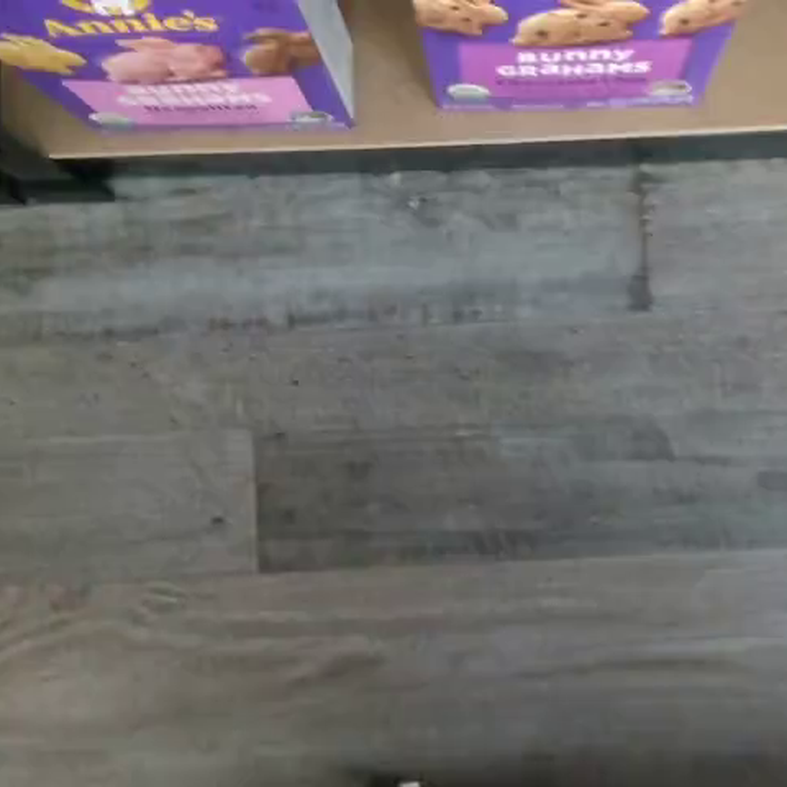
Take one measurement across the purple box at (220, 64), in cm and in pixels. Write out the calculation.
Actual size: about 15.6 cm
Edge pixels: (9, 64), (351, 64)
Size in the image = 351 - 9 = 342 px
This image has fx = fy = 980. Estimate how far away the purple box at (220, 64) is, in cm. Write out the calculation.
Depth = focal length * actual size / size in the image = 980 * 15.6 / 342 = 44.7 cm
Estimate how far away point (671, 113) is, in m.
0.525
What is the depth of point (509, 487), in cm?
58.0
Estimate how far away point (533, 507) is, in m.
0.579
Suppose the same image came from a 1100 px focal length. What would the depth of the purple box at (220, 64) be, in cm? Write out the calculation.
Depth = focal length * actual size / size in the image = 1100 * 15.6 / 342 = 50.2 cm
